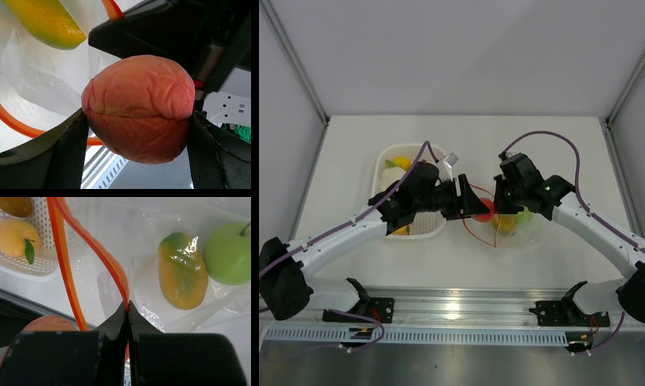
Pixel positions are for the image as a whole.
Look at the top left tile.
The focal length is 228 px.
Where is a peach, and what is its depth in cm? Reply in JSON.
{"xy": [138, 96], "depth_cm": 11.1}
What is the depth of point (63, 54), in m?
0.349
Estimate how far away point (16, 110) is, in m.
0.296
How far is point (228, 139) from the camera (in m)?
0.092
